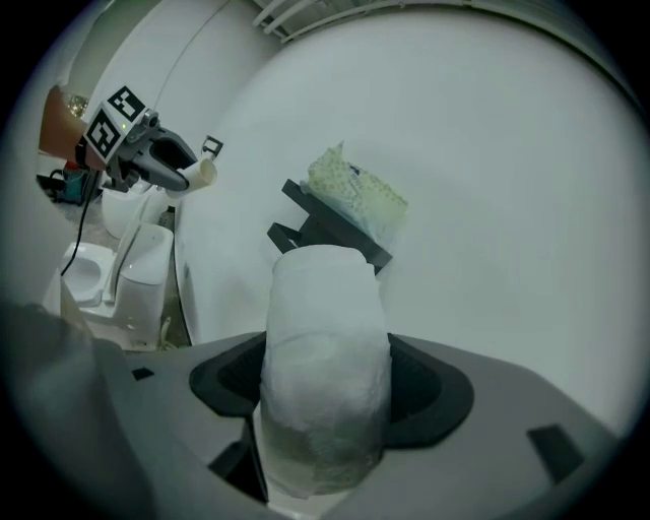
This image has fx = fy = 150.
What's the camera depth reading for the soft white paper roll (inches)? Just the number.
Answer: 2.7
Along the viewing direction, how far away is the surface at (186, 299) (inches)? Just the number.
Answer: 28.1
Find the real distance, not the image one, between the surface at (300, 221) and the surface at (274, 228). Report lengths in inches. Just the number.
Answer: 3.7
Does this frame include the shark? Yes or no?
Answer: No
